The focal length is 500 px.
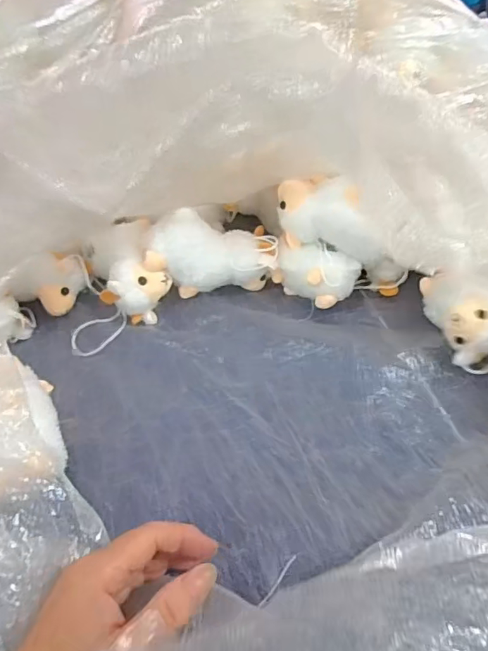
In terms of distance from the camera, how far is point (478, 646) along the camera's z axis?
272 mm

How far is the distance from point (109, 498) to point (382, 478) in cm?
19.8

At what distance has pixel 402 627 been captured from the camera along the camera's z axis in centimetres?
26.4

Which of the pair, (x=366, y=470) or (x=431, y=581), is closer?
(x=431, y=581)

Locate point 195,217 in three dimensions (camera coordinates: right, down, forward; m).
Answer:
(-0.044, -0.099, 0.458)

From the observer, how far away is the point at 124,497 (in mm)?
361

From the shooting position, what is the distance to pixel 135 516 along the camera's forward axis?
351 mm

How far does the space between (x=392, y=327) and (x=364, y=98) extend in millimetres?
212

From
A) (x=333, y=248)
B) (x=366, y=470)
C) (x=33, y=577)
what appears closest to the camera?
(x=33, y=577)

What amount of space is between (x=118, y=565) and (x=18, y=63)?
0.478 m

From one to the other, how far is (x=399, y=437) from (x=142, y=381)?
218mm

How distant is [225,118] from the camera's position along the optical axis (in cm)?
35.9

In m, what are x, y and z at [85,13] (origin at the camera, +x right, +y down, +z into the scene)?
(-0.166, -0.325, 0.521)

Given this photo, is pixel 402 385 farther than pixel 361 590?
Yes

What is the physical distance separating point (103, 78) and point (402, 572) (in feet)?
1.143

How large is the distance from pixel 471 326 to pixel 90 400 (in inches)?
12.52

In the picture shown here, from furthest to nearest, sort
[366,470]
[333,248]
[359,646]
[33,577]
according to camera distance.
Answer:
[333,248] → [366,470] → [33,577] → [359,646]

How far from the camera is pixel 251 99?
0.355 m

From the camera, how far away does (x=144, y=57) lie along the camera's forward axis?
32.7 cm

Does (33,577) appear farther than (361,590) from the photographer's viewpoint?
Yes

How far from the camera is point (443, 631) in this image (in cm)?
27.2

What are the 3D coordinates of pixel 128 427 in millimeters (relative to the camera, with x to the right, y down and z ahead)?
(-92, 81, 404)

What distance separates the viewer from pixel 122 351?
1.517 feet
